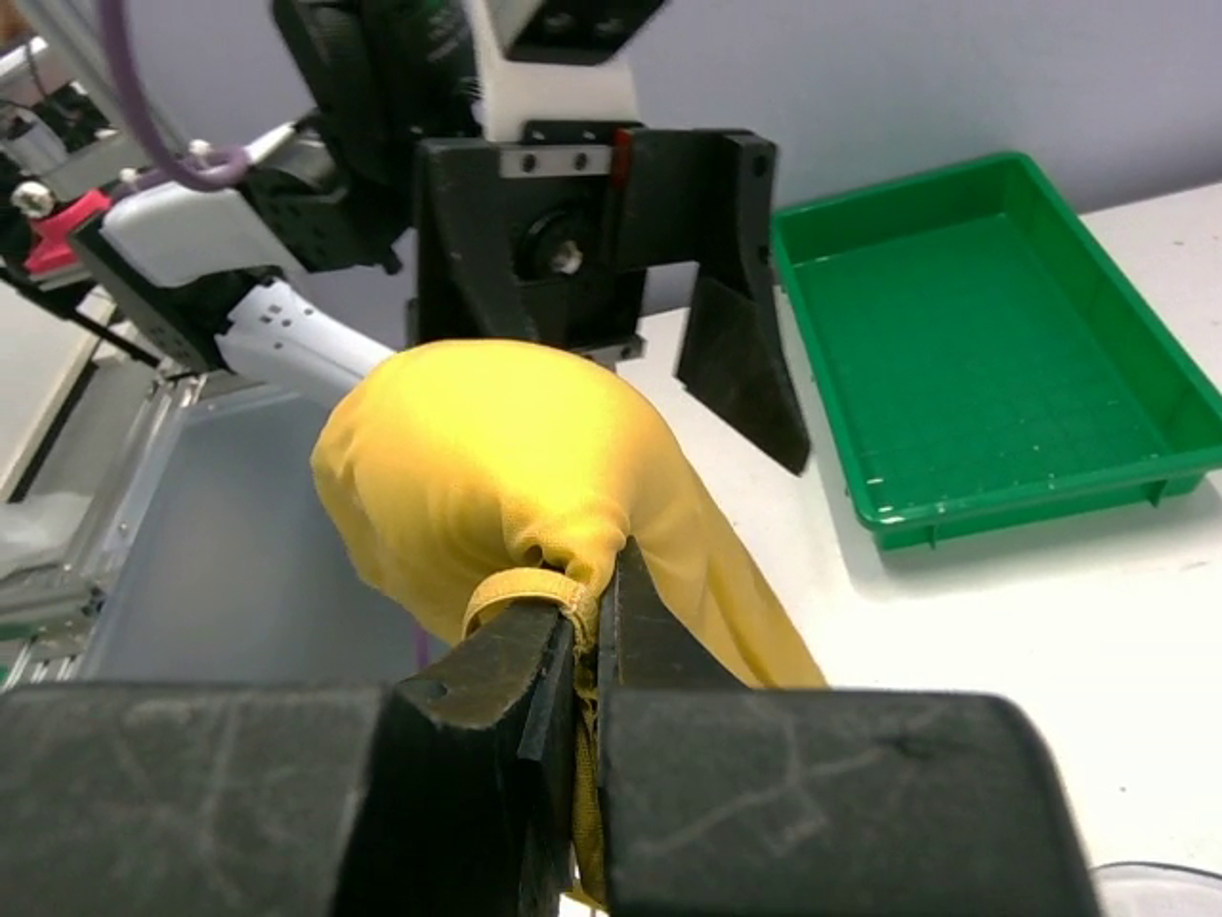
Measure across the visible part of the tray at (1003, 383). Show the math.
Real size ≈ 24.5 cm
Opposite edges: (822, 395), (1151, 309)
Size in the image = √((1151 - 822)² + (395 - 309)²) = 340 px
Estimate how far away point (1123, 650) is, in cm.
46.6
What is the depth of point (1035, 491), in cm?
48.2
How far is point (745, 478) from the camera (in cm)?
62.2
